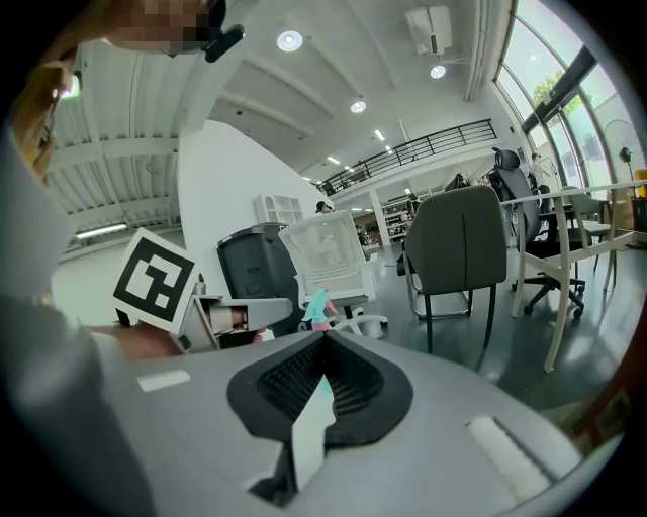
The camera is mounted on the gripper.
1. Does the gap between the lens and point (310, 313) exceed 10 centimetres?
yes
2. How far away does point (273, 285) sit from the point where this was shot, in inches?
around 44.3 inches
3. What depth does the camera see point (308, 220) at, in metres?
around 0.772 metres
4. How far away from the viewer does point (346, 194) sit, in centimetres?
around 548.2 centimetres
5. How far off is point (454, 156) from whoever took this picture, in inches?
around 125.8 inches
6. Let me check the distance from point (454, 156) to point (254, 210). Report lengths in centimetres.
around 550.2 centimetres
